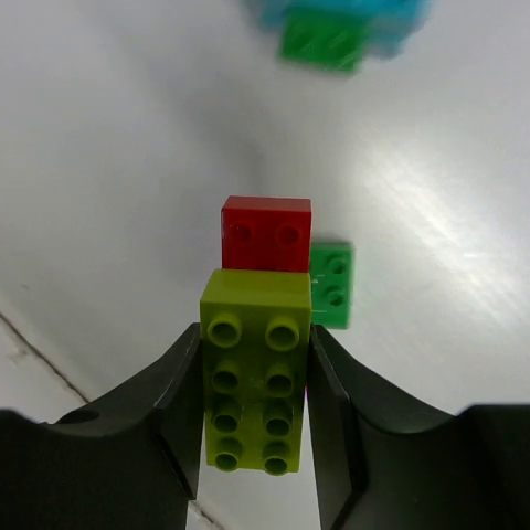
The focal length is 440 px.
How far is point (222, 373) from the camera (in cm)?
13.0
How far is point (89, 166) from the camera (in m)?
0.236
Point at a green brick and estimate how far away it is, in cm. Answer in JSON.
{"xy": [254, 311], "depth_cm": 12.1}
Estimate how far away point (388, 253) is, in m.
0.226
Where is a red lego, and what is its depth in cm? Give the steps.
Pixel: (264, 229)
Opposite edges: (222, 231), (309, 235)
Size in the image = √((309 − 222)² + (235 − 231)²) = 87 px
Physical size ≈ 3.0 cm
Distance = focal length × physical size ÷ size in the image = 440 × 3.0 ÷ 87 = 15.2 cm
